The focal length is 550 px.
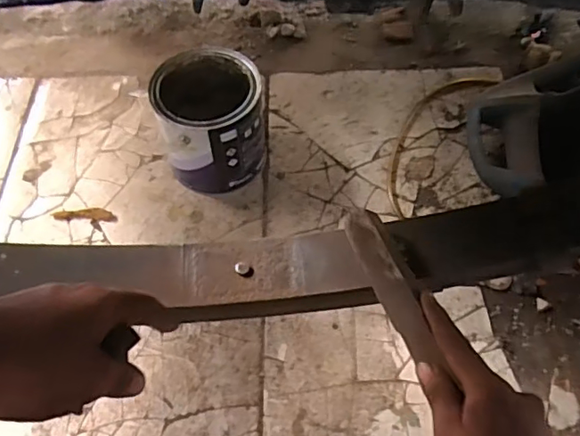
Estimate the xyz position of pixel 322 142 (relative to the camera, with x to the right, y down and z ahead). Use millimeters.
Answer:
(49, -117, 842)

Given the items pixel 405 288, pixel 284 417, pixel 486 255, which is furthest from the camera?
pixel 284 417

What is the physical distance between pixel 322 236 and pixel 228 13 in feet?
2.045

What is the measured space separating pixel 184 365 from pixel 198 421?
0.070 m

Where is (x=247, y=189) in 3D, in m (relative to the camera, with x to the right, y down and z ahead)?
(-0.063, -0.042, 0.800)

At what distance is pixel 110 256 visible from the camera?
47.8cm

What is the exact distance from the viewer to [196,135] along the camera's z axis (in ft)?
2.249

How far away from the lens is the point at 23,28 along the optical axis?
3.088 feet

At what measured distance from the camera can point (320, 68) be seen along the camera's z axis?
2.957 feet

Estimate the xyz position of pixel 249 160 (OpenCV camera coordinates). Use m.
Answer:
(-0.057, -0.080, 0.765)

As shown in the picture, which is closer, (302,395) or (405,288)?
(405,288)

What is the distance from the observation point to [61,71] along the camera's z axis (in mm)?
911

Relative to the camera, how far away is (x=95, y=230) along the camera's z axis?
30.57 inches

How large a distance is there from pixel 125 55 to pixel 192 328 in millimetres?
502

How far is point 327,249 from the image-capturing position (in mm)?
494

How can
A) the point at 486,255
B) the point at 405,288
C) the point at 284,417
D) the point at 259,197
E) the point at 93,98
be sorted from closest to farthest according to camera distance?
the point at 405,288
the point at 486,255
the point at 284,417
the point at 259,197
the point at 93,98

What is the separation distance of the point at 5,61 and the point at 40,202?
0.286m

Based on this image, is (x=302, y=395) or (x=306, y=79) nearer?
(x=302, y=395)

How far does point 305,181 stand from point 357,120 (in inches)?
5.31

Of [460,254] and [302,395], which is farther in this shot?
[302,395]

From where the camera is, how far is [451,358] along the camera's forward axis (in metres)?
0.390

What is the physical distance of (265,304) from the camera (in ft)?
1.566

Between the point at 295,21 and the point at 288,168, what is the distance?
0.292 metres
